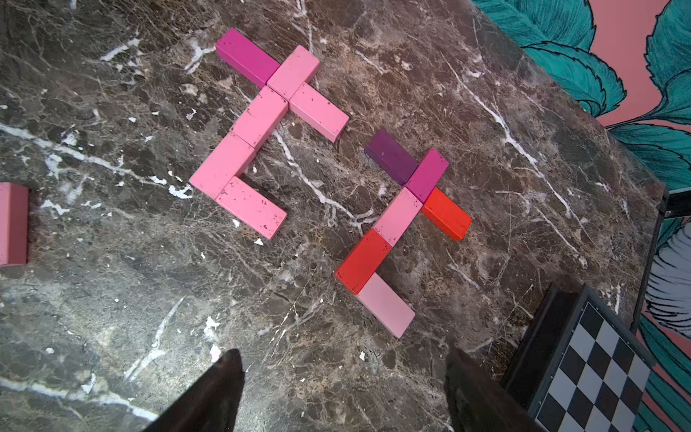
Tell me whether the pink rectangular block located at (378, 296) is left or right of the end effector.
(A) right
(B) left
(A)
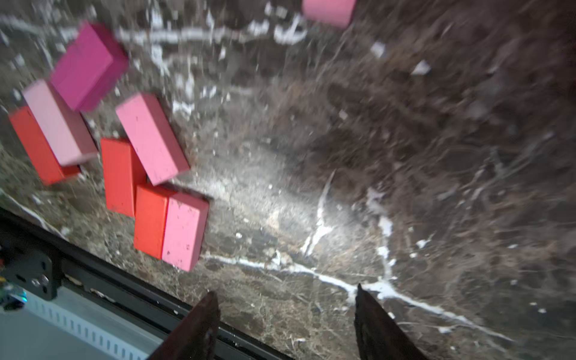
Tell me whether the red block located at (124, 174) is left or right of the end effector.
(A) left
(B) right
(A)
